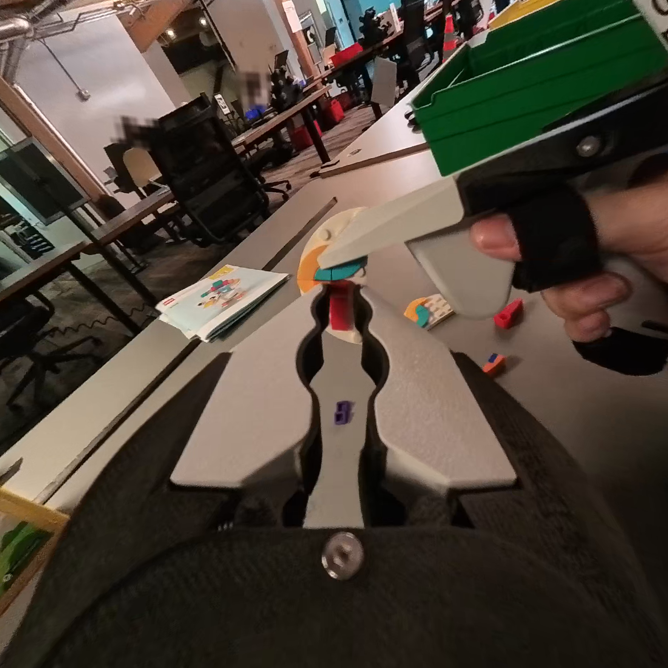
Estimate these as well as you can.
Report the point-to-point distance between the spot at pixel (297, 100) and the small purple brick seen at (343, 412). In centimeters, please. Estimated: 362.2 cm.
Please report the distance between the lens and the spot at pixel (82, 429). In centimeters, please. 38.7 cm or so.
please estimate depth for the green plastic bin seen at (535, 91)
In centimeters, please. Maybe 31.7 cm.
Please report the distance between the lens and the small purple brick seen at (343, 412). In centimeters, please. Somewhere near 23.2 cm.
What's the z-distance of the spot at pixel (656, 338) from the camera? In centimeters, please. About 13.8 cm from the camera.
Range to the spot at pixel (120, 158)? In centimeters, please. Roughly 210.7 cm.
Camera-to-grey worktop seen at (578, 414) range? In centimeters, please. Maybe 16.6 cm.
